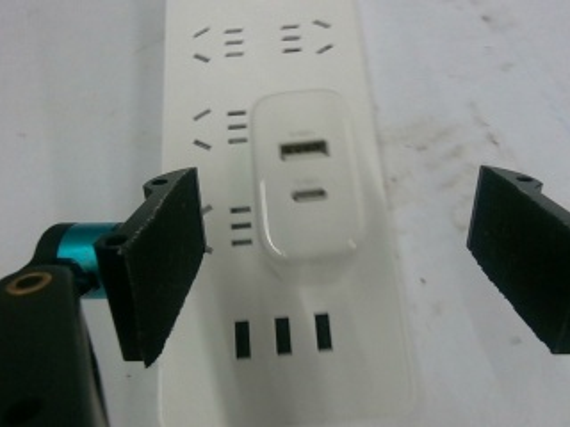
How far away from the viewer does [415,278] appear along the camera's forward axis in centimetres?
16.6

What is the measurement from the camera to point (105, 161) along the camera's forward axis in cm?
18.9

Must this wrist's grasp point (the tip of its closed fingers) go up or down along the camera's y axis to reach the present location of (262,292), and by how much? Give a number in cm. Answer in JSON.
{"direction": "down", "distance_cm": 2.2}

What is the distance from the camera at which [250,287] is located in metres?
0.139

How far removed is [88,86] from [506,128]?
8.32 inches

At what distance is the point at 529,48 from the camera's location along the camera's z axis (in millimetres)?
198

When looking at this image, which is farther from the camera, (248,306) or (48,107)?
(48,107)

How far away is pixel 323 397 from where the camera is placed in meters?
0.127

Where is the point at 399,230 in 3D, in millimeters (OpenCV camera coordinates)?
(52, 8, 173)

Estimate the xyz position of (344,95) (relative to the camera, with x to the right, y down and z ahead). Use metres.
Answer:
(0.025, -0.049, 0.160)

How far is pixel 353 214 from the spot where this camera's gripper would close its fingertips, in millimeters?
36

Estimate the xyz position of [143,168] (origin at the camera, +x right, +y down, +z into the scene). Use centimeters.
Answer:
(-6.7, -2.2, 18.7)

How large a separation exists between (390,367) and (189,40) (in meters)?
0.156

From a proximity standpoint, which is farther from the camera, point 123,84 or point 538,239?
point 123,84

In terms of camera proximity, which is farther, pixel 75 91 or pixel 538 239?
pixel 75 91

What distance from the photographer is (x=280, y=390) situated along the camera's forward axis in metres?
0.129

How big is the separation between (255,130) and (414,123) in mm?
83

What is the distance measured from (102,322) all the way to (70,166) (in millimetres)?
76

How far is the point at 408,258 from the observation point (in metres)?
0.169

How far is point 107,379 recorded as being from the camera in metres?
0.160

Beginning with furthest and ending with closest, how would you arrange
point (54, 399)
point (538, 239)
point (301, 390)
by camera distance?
1. point (301, 390)
2. point (538, 239)
3. point (54, 399)

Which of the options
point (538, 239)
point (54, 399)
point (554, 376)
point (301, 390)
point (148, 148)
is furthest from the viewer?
point (148, 148)

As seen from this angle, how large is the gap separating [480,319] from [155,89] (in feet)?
0.615

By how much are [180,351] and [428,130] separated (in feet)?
0.483

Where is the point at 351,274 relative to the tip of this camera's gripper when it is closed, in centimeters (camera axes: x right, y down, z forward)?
(0.9, 1.6, 2.7)

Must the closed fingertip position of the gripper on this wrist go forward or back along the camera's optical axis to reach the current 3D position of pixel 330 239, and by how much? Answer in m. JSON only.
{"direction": "forward", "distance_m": 0.031}

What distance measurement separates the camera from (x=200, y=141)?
0.157 meters
